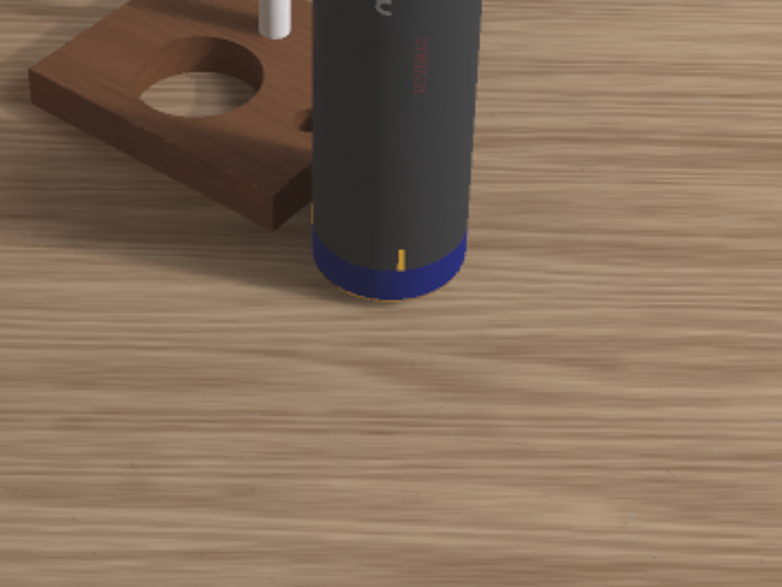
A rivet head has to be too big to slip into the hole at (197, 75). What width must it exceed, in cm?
5 cm.
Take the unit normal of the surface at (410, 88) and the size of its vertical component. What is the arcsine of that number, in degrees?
0 deg.
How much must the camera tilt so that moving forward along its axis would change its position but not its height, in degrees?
44 deg.
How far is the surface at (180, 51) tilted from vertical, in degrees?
1 deg.
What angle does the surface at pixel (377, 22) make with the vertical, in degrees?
0 deg.
